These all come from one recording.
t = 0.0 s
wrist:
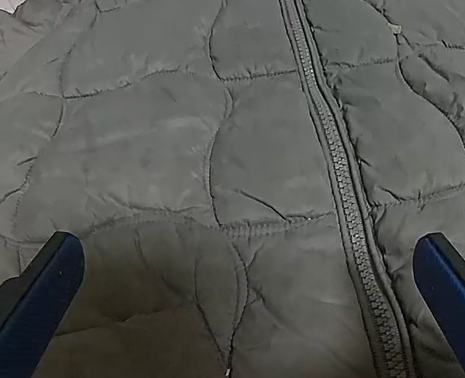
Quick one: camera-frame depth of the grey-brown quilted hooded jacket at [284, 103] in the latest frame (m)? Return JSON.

{"answer_m": 0.19}

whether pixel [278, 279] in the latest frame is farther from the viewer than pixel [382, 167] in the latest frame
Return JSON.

{"answer": false}

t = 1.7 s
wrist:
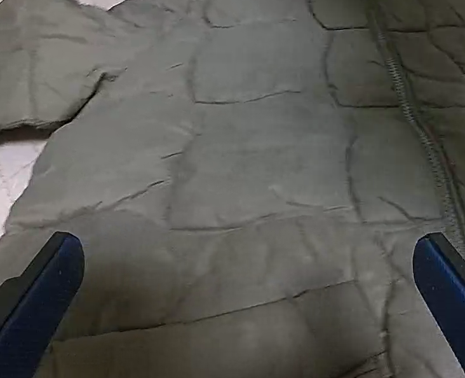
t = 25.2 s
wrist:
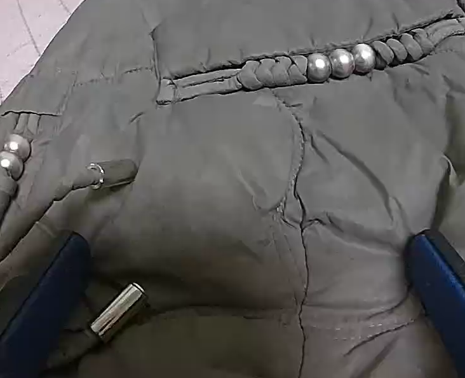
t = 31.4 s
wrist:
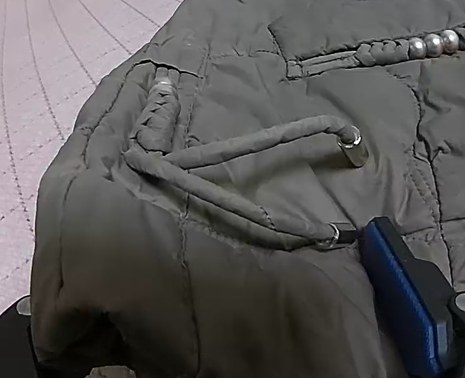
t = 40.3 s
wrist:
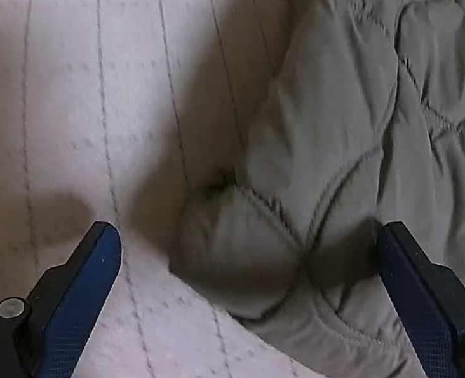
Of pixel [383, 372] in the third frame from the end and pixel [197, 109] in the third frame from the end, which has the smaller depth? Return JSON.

{"answer": "pixel [383, 372] in the third frame from the end"}

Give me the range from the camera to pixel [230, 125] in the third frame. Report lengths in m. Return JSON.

{"answer_m": 0.13}

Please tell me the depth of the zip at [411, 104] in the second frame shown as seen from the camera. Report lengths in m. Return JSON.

{"answer_m": 0.24}

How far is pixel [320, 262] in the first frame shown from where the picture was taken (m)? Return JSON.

{"answer_m": 0.15}

